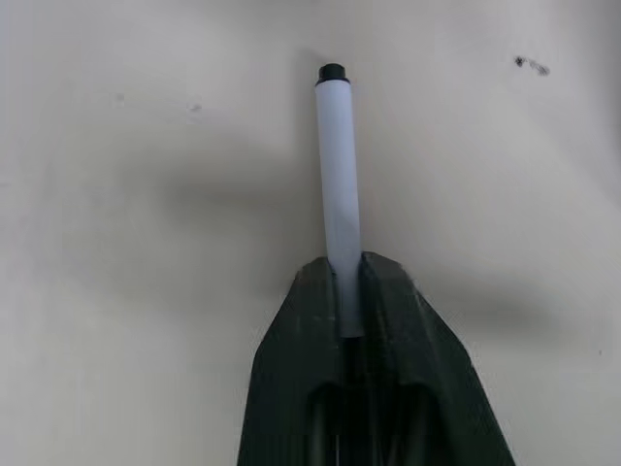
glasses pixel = Not in view.
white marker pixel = column 340, row 204
